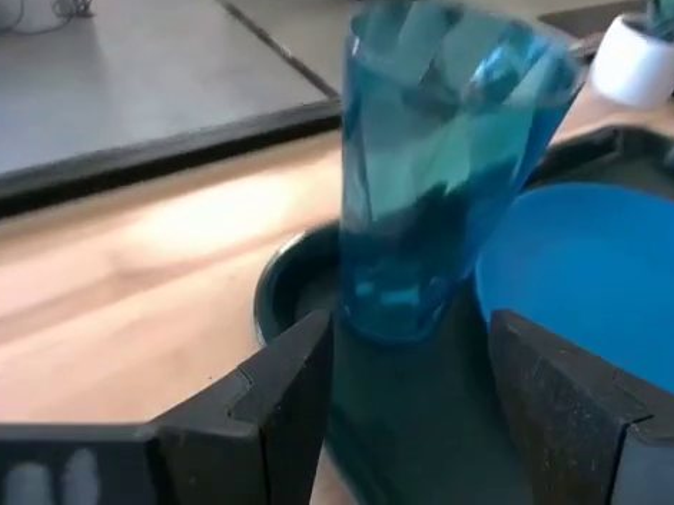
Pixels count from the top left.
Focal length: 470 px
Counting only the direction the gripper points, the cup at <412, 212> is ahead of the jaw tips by 0.08 m.
